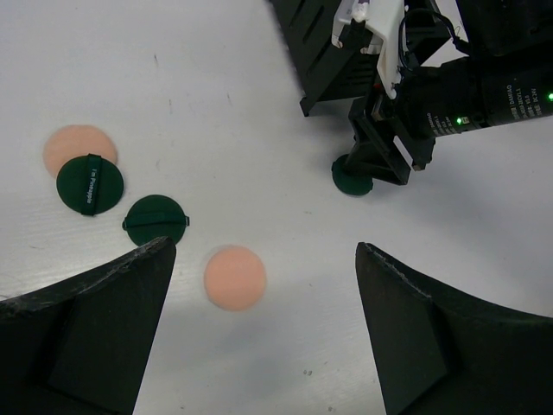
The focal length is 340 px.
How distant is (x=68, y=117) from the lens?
1.035ft

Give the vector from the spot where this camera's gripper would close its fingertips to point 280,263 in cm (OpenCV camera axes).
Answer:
(1.0, 3.7, 19.6)

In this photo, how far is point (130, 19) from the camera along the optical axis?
36.2 cm

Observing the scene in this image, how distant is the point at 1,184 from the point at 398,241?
0.397 meters

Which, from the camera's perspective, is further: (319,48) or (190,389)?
(319,48)

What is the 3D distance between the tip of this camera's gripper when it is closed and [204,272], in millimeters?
184

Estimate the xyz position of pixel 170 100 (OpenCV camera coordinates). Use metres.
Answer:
(-0.110, -0.115, 0.353)

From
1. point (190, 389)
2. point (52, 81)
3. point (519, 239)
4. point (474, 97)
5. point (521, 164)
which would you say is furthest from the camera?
point (521, 164)

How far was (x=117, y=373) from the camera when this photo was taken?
101 millimetres

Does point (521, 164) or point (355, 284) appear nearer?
point (355, 284)

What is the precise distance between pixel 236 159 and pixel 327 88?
0.120 meters

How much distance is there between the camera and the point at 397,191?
0.416m

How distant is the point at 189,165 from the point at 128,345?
0.253m

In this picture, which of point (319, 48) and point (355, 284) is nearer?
point (319, 48)

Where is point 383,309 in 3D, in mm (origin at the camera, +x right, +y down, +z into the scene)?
(35, 32, 111)

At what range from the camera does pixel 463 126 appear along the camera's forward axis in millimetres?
270

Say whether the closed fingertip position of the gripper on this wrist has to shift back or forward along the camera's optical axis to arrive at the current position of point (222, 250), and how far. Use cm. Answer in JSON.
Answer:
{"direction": "forward", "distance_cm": 17.9}

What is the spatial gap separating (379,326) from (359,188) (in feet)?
0.959

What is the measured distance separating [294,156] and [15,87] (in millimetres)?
275

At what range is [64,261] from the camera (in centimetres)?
28.5

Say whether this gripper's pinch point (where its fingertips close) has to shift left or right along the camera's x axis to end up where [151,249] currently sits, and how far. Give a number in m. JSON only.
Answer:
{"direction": "left", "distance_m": 0.041}

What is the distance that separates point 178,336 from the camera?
0.978 ft

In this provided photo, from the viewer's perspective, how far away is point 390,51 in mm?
255

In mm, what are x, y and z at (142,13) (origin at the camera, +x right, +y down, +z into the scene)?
(-147, -216, 368)

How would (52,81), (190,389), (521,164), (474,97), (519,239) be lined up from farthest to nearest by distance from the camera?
(521,164) → (519,239) → (52,81) → (190,389) → (474,97)

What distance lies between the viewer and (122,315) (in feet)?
0.339
